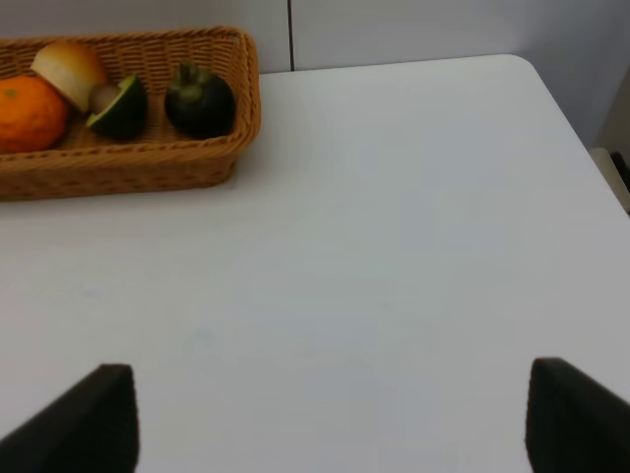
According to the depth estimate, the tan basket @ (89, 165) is 47.6 centimeters from the camera.
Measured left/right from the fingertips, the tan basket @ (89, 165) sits 18.2 centimeters left.
